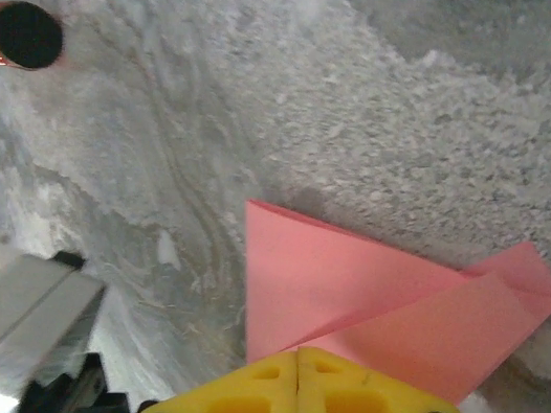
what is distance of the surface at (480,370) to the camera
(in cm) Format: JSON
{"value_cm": 7.7}
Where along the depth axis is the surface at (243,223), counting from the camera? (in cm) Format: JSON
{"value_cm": 14.3}
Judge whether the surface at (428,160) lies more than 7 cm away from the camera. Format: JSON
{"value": true}
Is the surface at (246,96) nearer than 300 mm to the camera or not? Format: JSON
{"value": true}
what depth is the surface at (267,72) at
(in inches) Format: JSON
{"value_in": 4.9}
